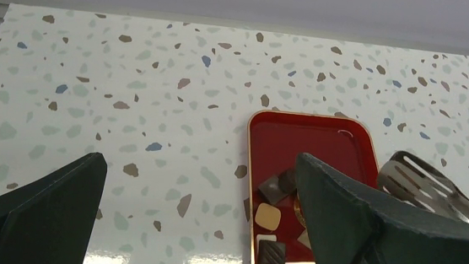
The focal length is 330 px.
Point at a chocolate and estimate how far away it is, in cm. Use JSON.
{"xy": [272, 252], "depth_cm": 32.9}
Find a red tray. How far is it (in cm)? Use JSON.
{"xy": [277, 136], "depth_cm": 43.7}
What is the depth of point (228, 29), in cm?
52.5
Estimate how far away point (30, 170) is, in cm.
36.4
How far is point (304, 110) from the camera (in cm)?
46.4
